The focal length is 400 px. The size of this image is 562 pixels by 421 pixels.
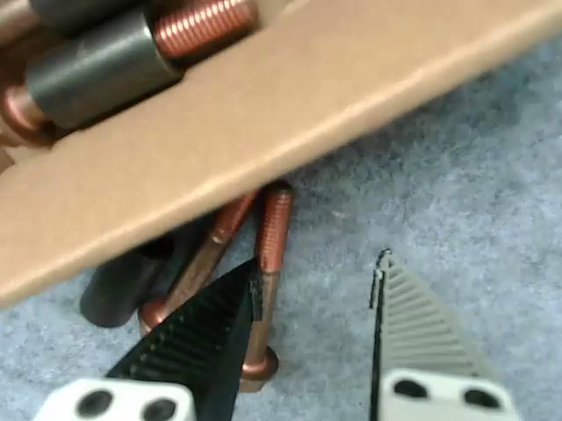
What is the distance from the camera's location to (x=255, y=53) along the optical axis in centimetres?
9.0

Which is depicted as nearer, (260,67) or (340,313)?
(260,67)

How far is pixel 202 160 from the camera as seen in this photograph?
0.228 ft

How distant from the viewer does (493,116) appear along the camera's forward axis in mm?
111

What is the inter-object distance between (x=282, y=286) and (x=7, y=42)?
104 millimetres

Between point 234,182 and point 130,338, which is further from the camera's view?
point 130,338

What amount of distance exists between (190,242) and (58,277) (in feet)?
0.192

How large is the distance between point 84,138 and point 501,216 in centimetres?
12.3

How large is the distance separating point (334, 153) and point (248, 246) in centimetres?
4.2

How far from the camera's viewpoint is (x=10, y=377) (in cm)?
16.4

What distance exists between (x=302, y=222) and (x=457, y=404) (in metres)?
0.069

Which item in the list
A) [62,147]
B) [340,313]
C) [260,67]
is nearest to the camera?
[260,67]

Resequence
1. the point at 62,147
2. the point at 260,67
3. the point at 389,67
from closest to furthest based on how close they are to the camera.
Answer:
the point at 389,67
the point at 260,67
the point at 62,147

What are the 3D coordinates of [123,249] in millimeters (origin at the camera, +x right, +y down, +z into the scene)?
(-28, 7, 71)

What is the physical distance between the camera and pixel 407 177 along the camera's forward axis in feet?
0.393

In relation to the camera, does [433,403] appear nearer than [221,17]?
Yes

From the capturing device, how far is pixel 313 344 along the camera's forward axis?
0.149 metres

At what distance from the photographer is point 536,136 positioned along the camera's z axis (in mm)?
113

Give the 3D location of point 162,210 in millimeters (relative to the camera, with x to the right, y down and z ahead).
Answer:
(-20, 0, 67)

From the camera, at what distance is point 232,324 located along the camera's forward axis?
101mm

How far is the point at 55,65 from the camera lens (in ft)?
0.307

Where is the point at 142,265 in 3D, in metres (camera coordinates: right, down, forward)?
(-0.042, 0.016, 0.121)

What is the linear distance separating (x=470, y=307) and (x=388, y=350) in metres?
0.066
